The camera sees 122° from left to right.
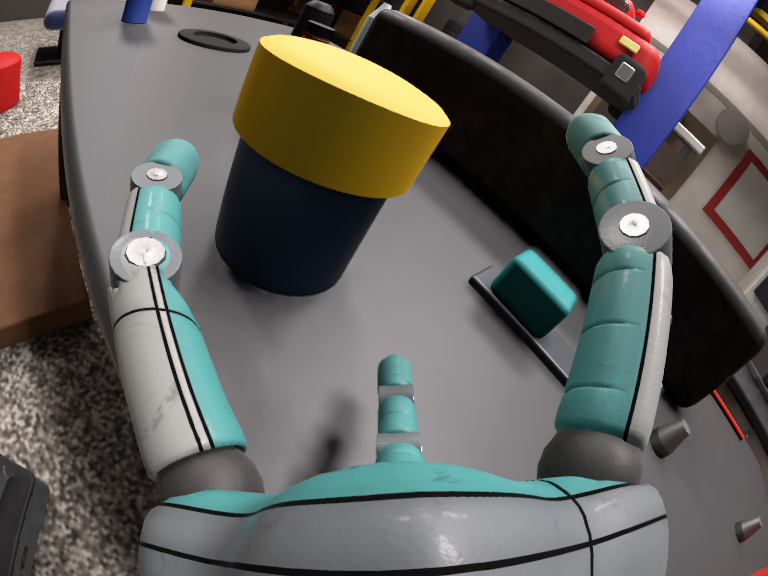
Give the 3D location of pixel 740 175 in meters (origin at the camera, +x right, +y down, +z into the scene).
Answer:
(4.367, -1.378, 2.698)

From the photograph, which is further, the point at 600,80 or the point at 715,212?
the point at 715,212

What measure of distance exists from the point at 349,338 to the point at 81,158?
11.25 inches

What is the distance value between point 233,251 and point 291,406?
0.109 meters

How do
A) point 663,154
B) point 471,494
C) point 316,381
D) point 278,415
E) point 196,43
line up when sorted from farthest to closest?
1. point 663,154
2. point 196,43
3. point 316,381
4. point 278,415
5. point 471,494

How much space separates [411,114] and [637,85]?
2.825m

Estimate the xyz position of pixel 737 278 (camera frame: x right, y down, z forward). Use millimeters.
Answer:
(4545, -122, 3035)

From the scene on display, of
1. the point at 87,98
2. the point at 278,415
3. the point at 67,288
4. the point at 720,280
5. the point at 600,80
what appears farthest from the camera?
the point at 600,80

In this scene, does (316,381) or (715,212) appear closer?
(316,381)

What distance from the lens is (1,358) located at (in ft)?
2.008

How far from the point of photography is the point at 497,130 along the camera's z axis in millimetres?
551

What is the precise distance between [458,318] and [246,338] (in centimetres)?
19.3

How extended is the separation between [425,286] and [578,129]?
0.245 metres

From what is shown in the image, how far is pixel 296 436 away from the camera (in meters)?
0.179

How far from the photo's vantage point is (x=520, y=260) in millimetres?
336

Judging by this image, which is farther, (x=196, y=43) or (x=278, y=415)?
(x=196, y=43)

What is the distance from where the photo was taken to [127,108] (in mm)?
303

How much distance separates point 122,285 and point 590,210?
585 millimetres

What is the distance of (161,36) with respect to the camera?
0.526 metres

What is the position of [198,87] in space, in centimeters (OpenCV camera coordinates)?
(-26.7, -28.9, 41.5)

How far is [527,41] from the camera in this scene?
2.706 meters

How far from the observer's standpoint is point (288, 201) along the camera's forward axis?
193mm

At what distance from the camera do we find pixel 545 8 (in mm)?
2037
